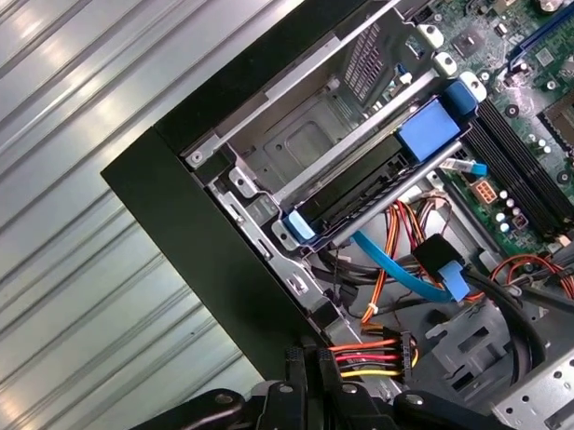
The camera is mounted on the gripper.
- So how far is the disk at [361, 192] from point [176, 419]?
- 139 mm
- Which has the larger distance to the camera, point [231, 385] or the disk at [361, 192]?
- Point [231, 385]
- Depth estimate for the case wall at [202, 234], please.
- 178 mm
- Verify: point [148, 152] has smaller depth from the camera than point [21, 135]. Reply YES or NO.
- YES
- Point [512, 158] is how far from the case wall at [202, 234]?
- 282 mm
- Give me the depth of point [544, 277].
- 305 mm
